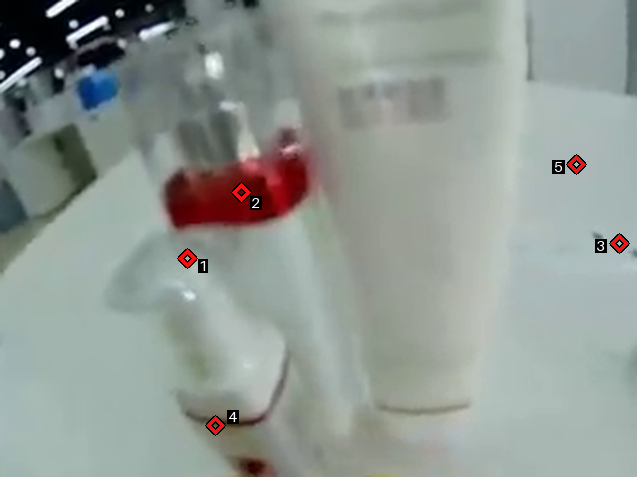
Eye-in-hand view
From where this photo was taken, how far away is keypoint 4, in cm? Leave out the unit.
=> 8.8
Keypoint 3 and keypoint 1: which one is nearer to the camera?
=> keypoint 1
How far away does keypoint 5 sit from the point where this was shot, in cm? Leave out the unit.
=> 33.8
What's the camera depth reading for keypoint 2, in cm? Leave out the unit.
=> 8.8
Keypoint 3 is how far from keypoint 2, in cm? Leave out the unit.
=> 28.0
